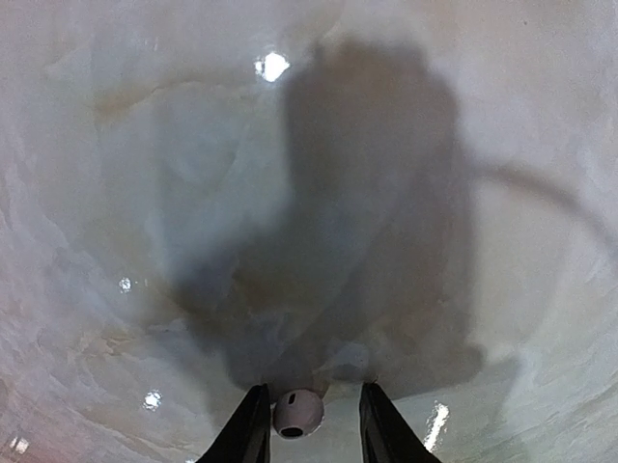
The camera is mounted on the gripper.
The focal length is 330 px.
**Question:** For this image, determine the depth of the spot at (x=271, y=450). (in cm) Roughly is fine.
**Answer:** Depth: 11 cm.

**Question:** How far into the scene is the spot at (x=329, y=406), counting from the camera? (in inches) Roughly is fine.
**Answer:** It's roughly 4 in from the lens.

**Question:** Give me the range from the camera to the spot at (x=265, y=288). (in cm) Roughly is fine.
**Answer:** Maybe 8 cm.

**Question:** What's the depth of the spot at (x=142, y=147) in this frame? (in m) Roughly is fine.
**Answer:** 0.07 m, roughly.

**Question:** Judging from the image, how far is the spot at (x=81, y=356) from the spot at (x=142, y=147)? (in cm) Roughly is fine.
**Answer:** That's roughly 8 cm.

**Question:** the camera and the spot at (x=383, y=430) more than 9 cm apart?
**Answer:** no

